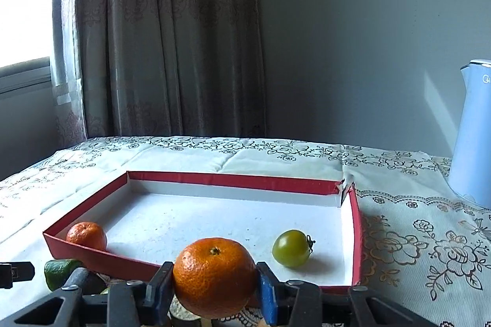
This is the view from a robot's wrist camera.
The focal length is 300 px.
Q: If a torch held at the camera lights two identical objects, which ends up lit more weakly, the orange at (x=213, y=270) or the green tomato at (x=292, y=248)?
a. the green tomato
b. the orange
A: a
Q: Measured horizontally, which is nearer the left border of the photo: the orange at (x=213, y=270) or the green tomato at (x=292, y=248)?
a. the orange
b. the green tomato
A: a
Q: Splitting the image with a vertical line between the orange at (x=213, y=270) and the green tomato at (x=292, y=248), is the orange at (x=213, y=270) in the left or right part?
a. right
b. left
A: b
